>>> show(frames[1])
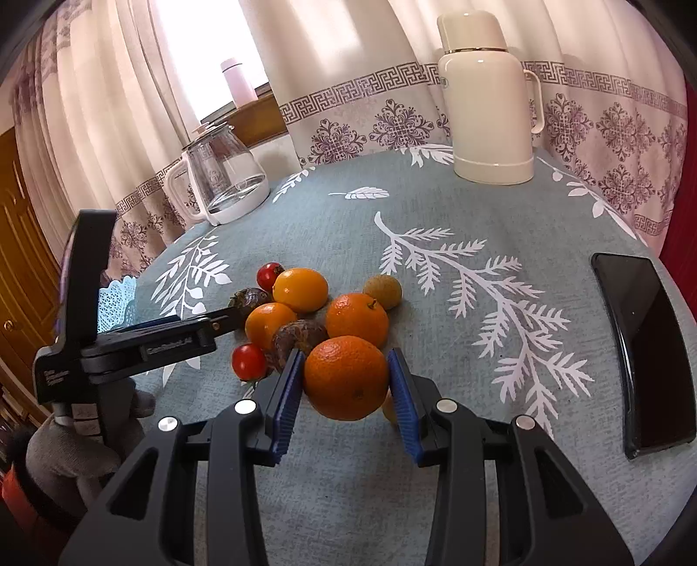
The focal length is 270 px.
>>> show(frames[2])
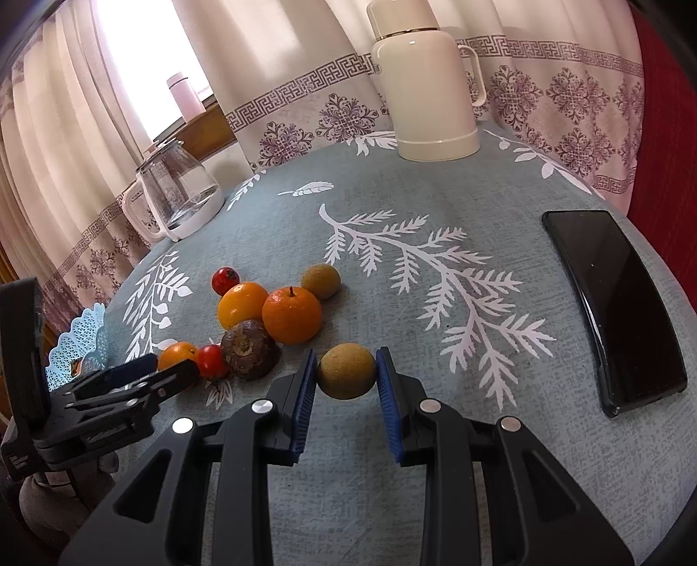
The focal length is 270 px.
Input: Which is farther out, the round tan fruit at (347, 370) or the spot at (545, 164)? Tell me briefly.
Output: The spot at (545, 164), it's more distant.
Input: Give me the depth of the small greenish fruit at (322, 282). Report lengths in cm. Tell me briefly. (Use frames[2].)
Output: Looks like 18.9 cm.
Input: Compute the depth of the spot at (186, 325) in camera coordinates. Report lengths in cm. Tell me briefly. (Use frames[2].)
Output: It's roughly 24.8 cm from the lens.
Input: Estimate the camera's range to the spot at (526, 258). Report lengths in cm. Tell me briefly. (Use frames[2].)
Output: Roughly 16.1 cm.
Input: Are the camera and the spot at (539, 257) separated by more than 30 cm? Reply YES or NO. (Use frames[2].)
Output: NO
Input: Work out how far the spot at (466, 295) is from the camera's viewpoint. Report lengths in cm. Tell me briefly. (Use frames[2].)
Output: About 15.9 cm.
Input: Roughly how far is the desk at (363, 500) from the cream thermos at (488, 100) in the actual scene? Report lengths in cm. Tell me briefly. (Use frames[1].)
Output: My estimate is 39.3 cm.
